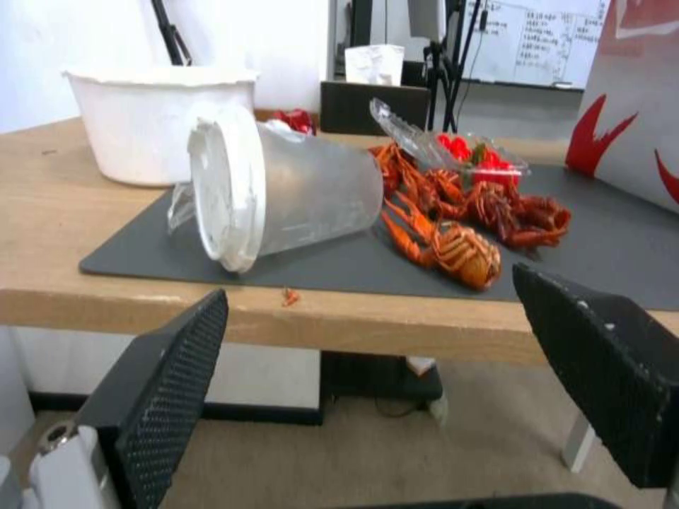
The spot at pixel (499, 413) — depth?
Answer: The spot at pixel (499, 413) sits about 1267 mm away.
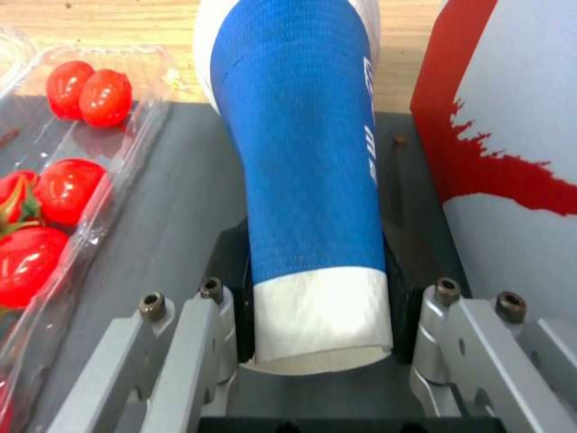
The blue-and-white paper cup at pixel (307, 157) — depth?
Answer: The blue-and-white paper cup at pixel (307, 157) sits about 89 mm away.
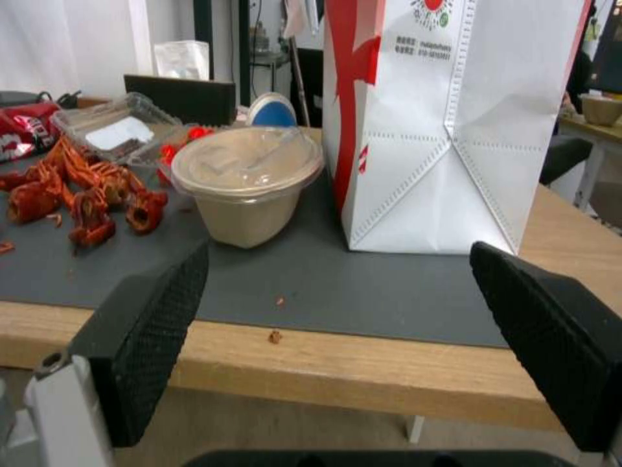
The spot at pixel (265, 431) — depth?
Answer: The spot at pixel (265, 431) sits about 1089 mm away.
